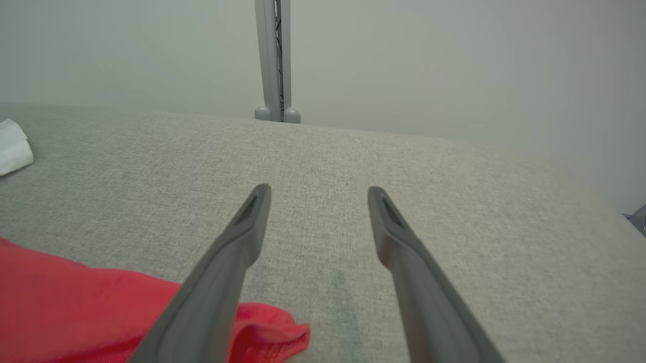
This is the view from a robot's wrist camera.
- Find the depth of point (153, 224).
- That's 16.5 centimeters.
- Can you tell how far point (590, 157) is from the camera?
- I'd say 54.9 centimeters.
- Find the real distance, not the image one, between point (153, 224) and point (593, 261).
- It comes to 31.7 centimeters.
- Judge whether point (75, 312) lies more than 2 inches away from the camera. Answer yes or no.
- yes
